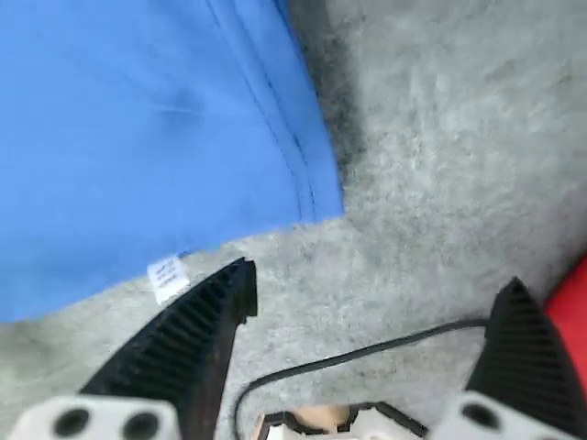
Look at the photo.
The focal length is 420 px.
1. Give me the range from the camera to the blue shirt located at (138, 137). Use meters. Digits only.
0.157
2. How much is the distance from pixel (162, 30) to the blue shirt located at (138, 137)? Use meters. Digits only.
0.040
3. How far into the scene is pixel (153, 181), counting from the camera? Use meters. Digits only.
0.167
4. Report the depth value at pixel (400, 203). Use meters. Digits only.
0.168
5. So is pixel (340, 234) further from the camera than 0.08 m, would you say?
Yes
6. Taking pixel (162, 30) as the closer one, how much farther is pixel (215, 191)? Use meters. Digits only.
0.031
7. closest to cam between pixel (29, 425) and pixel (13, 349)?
pixel (29, 425)
